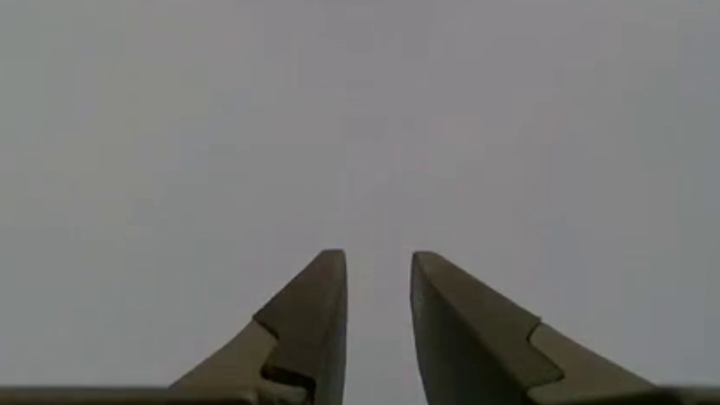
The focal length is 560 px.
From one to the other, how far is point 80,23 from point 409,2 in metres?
0.189

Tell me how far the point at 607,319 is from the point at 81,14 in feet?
1.014

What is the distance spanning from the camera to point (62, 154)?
0.261 metres

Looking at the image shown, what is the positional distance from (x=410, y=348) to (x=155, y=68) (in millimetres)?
190

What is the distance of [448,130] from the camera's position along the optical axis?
230 millimetres

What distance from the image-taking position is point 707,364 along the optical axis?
0.579 feet

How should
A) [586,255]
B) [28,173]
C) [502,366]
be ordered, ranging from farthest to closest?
[28,173] > [586,255] > [502,366]

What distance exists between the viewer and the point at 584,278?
19.4 cm

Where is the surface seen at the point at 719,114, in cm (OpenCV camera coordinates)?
(13.2, -3.3, 21.3)

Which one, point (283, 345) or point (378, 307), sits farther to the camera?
point (378, 307)

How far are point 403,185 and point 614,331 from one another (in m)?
0.088

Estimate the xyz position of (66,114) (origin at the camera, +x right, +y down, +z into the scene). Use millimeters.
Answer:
(-150, -45, 274)

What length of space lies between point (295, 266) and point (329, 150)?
5.3 cm

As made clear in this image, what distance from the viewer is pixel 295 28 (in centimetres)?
27.4

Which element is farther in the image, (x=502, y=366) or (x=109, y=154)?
(x=109, y=154)

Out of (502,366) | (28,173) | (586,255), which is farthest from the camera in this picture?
(28,173)

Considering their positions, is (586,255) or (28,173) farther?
(28,173)

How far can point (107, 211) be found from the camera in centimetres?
24.0

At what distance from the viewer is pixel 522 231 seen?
20.5 centimetres

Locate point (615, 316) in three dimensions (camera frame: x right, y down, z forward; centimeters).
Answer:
(8.2, 3.6, 18.7)

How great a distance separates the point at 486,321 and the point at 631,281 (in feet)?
0.447

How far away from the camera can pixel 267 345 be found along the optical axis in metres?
0.067

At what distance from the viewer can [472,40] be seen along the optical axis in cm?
25.1
